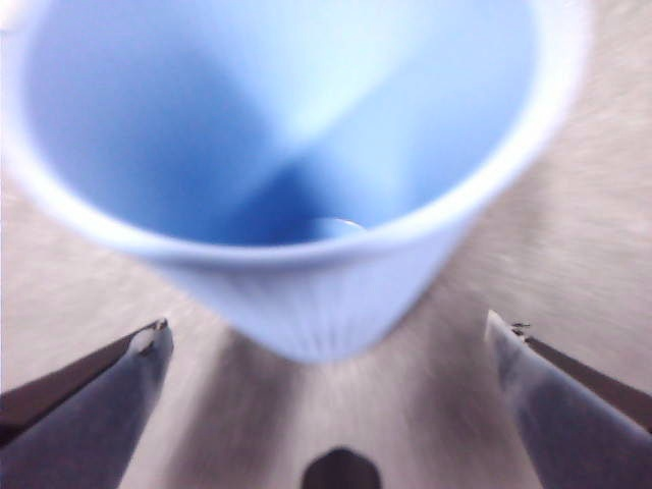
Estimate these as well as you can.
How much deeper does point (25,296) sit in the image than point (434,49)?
0.066 m
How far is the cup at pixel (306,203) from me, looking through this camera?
0.164 m
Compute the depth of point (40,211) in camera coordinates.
0.183 m
